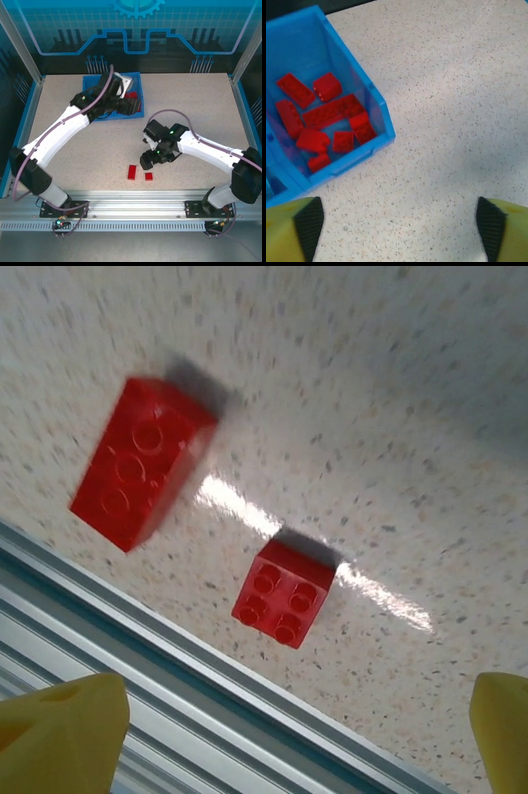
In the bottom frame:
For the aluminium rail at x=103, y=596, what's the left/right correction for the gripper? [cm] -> Maybe 10.0 cm left.
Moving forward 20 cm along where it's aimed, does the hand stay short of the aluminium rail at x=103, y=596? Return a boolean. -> False
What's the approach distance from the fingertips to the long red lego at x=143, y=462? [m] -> 0.091 m from the fingertips.
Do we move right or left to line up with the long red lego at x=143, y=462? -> Easy: left.
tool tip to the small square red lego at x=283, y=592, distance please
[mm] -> Something like 79 mm.
